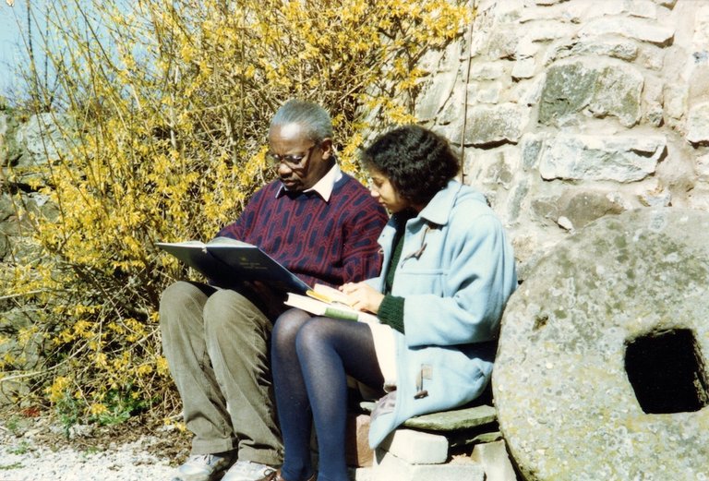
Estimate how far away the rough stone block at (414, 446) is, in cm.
239.5
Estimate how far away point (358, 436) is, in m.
2.691
